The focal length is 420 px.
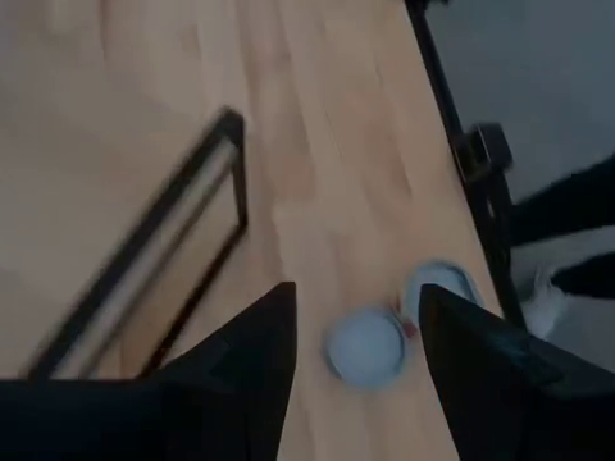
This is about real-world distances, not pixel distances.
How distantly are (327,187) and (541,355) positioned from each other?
1.114 ft

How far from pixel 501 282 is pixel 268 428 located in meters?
0.372

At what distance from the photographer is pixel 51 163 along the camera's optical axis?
0.716 ft

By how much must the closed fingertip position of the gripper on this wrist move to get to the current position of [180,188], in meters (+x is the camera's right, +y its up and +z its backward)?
(-0.073, 0.039, -0.080)

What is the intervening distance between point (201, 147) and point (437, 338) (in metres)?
0.145

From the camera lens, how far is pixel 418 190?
411 mm

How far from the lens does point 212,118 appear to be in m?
0.404

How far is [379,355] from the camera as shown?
1.081 ft

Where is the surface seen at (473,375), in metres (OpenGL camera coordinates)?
(0.031, -0.027, -0.075)

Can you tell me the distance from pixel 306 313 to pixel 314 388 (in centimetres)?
6.2

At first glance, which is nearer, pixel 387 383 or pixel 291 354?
pixel 291 354

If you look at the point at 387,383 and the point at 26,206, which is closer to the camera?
the point at 26,206

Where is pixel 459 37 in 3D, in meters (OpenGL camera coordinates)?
(0.582, 0.738, -1.559)

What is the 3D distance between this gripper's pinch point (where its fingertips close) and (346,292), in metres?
0.263

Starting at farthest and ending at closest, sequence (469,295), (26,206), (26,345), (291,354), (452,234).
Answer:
(452,234)
(469,295)
(26,206)
(26,345)
(291,354)

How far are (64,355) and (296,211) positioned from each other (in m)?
0.248

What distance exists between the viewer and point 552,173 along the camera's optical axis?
142.7 centimetres

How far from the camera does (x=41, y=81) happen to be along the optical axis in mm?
232

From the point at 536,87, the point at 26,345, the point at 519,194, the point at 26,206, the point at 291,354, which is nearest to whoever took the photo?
the point at 291,354

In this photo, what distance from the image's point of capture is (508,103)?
1.495m

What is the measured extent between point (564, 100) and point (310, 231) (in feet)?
5.251

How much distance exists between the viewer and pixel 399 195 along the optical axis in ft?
1.334

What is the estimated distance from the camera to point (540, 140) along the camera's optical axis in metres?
1.464

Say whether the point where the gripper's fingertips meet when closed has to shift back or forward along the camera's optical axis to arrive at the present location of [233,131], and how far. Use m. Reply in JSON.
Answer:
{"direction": "forward", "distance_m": 0.097}

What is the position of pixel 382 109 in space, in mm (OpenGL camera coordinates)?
(79, 127, -435)

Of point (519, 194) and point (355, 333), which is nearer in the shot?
point (355, 333)

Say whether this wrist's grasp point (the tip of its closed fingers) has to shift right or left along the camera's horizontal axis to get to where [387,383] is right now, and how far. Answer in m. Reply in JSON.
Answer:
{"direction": "right", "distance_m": 0.053}
